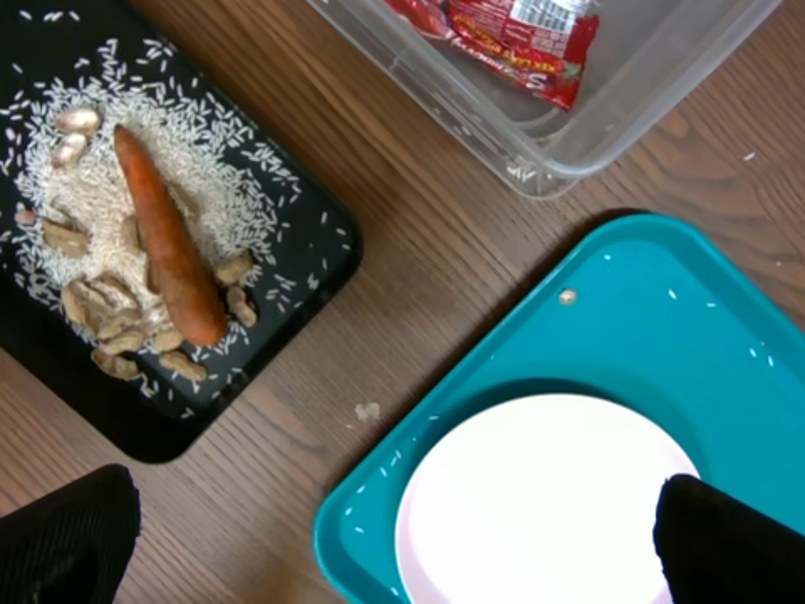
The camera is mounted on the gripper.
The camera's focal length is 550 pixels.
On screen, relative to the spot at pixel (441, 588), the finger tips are higher.
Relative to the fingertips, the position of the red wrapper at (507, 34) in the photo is higher.
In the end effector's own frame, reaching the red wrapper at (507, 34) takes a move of 5cm right, 7cm up and 23cm forward.
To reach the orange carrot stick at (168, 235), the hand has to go left.
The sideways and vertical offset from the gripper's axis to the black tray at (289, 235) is 6cm left and 3cm down.
